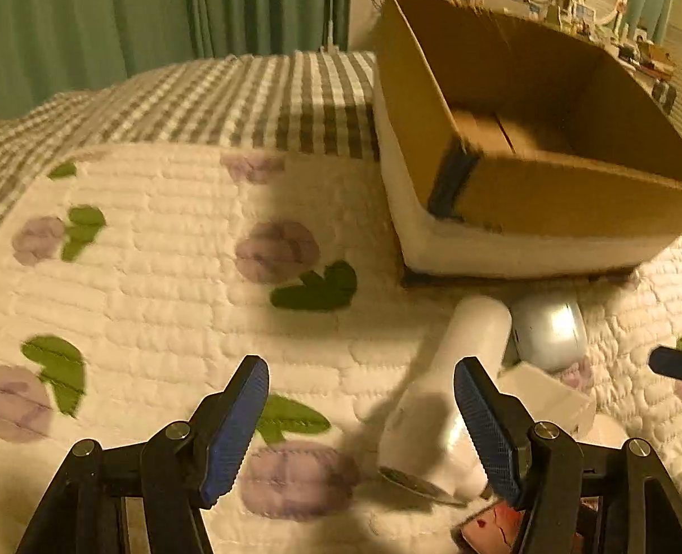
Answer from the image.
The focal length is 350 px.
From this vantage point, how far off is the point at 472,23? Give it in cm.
~20 cm

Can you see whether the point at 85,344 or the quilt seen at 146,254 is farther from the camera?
the quilt seen at 146,254

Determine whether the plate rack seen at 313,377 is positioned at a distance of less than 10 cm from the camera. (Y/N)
not in frame

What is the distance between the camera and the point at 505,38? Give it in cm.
~21 cm

